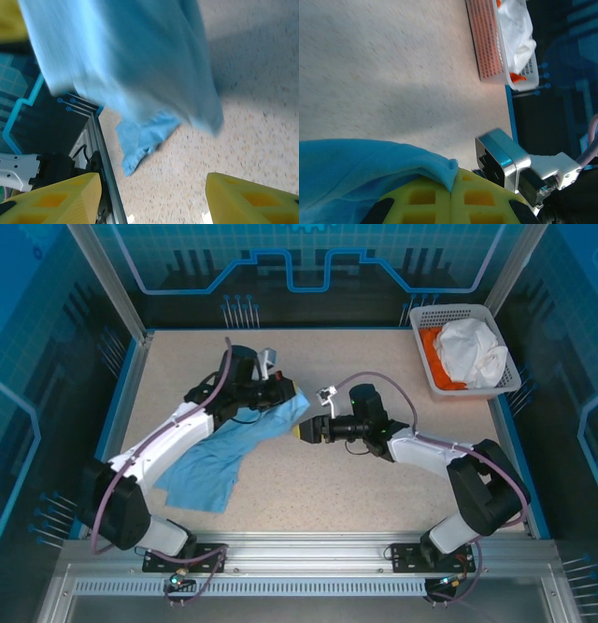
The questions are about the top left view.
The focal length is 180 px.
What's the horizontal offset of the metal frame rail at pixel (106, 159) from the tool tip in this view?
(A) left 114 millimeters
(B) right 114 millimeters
A
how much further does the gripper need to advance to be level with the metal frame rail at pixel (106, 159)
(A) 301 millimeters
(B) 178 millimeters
A
